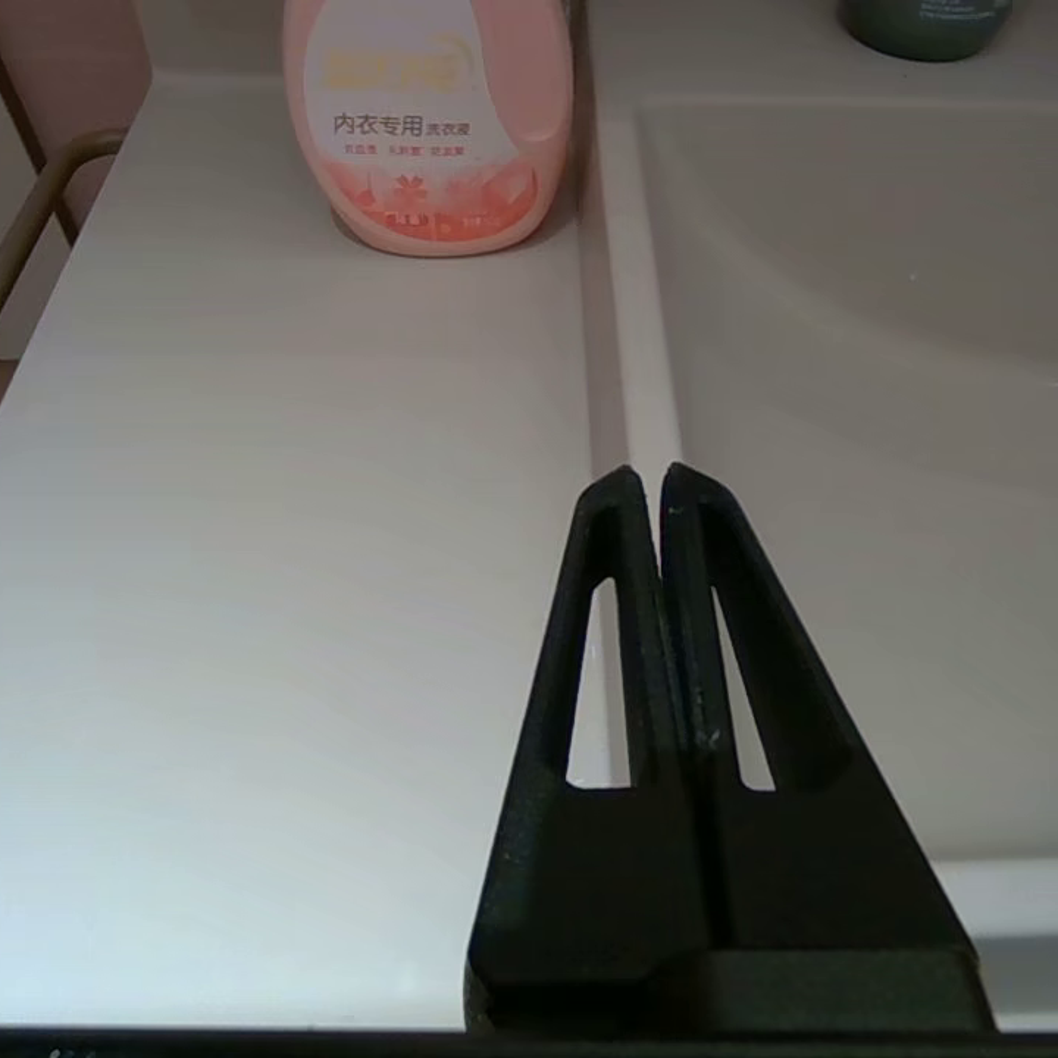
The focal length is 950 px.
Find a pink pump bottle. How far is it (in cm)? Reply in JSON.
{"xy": [426, 125], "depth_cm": 39.2}
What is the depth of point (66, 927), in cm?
27.0
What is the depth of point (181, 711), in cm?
31.3
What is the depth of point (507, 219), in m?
0.43
